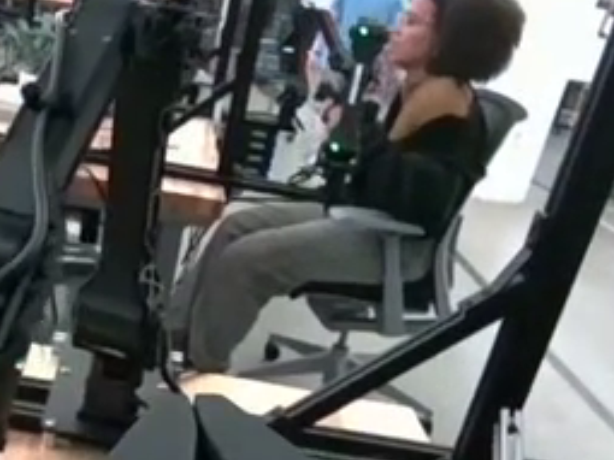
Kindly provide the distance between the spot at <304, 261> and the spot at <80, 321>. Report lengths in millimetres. ~1225mm.
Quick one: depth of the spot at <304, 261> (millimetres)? ~1902mm.
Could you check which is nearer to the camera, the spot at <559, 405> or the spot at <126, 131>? The spot at <126, 131>.
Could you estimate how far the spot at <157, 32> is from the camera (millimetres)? ~586mm.
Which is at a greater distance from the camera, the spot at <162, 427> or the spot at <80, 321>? The spot at <80, 321>.
